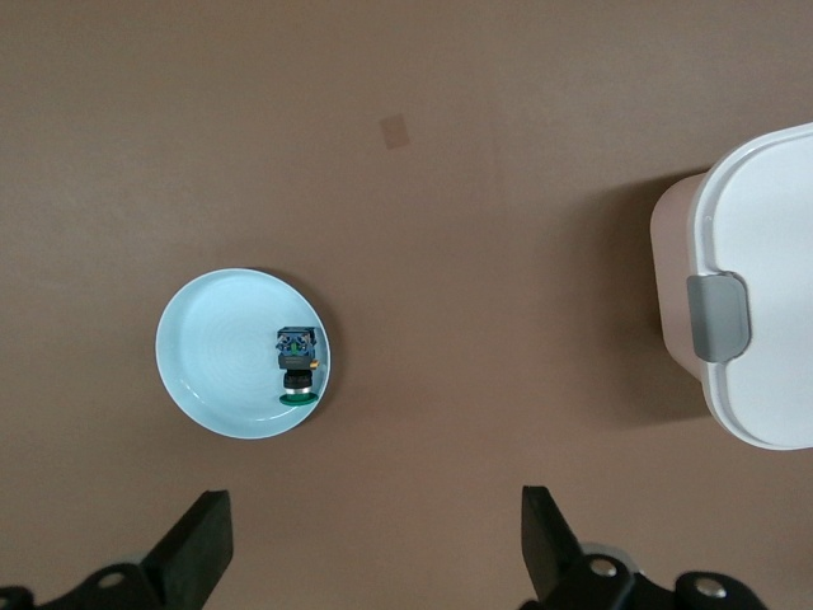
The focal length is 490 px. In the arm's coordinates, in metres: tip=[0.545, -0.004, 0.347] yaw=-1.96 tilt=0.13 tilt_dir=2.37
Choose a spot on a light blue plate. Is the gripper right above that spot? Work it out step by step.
Light blue plate: pixel (216, 342)
Where the gripper would land: (417, 299)
Gap right in the image ≈ -0.214 m
Gap up in the image ≈ -0.044 m
Image right, in the arm's axes = (cos(yaw), sin(yaw)) = (cos(-1.96), sin(-1.96)) = (-0.379, -0.925)
Image up, in the arm's axes = (-sin(yaw), cos(yaw)) = (0.925, -0.379)
Move = gap right · image right + gap up · image up = -0.214 · (-0.379, -0.925) + (-0.044) · (0.925, -0.379) = (0.040, 0.215) m
Target = tip + move = (0.545, -0.004) + (0.040, 0.215) = (0.585, 0.211) m
Distance to move = √(0.040² + 0.215²) = 0.219 m
Lined up (within 0.02 m)? 0.219 ≥ 0.02, so no
